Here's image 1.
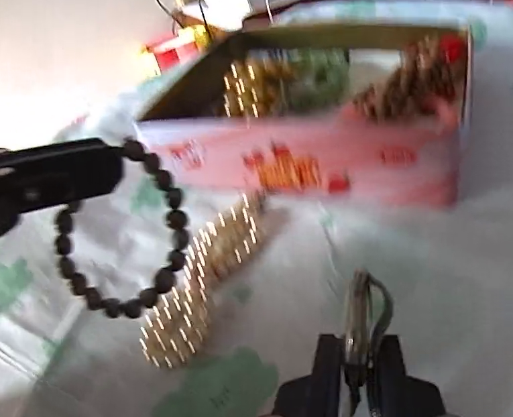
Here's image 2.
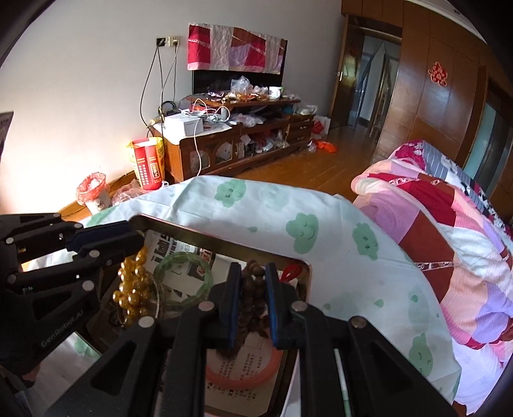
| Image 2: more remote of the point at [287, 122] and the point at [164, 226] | point at [287, 122] |
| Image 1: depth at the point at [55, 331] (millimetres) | 201 |
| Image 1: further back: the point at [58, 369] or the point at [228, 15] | point at [228, 15] |
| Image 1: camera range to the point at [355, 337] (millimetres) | 99 |
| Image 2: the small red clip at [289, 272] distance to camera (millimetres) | 180 |
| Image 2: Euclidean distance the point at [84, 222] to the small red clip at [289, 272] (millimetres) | 298 |
